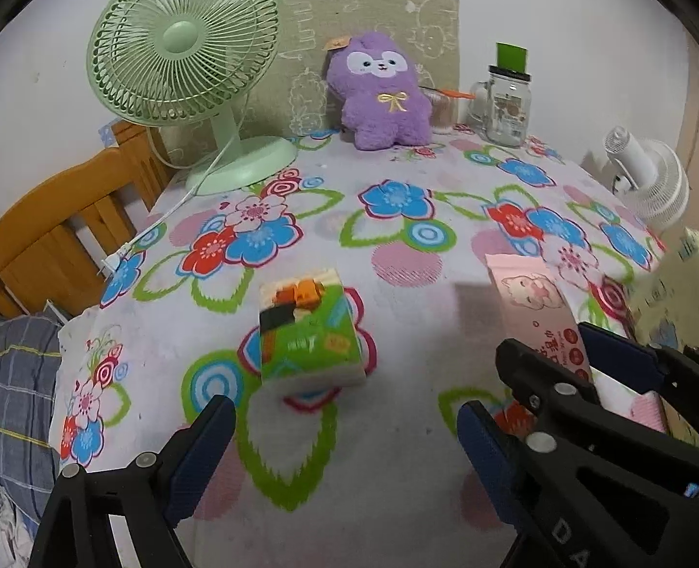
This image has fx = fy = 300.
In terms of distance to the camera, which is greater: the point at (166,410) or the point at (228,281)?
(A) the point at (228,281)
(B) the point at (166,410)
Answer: A
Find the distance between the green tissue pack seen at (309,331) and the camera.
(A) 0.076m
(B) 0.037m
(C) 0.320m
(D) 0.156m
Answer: D
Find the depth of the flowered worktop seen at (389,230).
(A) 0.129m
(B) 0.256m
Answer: B
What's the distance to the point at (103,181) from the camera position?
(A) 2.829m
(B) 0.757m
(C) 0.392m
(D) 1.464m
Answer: C
